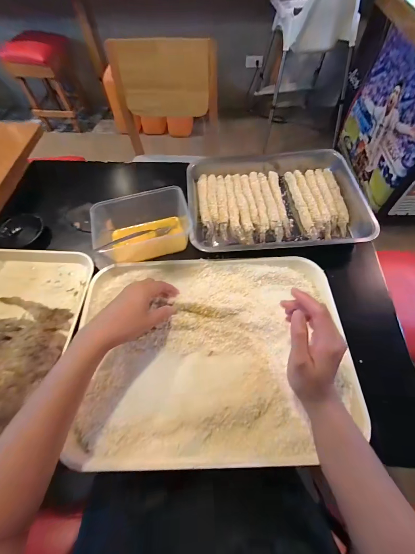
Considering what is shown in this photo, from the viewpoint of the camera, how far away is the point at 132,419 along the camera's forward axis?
13.86 inches

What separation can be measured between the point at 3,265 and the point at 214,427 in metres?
0.486

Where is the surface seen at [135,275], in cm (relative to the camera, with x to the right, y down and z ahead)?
(-13.4, -0.3, 46.9)

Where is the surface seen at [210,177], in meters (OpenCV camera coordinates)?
(0.006, -0.231, 0.584)

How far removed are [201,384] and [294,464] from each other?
0.491 ft

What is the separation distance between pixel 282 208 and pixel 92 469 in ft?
1.765

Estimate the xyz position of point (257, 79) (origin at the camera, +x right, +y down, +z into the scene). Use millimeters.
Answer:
(384, -1524, 1948)

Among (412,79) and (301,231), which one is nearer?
(301,231)

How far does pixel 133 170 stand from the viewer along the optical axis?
0.698 m

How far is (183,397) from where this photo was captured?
14.31 inches

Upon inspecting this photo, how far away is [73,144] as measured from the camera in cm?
210.0

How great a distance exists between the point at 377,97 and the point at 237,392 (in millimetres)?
1728

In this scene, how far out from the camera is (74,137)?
208.6 cm

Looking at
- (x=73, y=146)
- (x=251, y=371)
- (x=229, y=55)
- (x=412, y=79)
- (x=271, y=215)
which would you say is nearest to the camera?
(x=251, y=371)

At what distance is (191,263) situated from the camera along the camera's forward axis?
472 millimetres

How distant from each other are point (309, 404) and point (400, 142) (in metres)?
1.402

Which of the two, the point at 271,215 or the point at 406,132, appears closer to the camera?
the point at 271,215

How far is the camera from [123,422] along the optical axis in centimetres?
35.0

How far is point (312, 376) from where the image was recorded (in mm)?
279

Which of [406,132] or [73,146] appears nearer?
[406,132]

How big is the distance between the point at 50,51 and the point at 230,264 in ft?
7.584

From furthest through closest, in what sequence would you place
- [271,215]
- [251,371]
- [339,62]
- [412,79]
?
[339,62], [412,79], [271,215], [251,371]

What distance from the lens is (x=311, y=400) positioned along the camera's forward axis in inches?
11.47
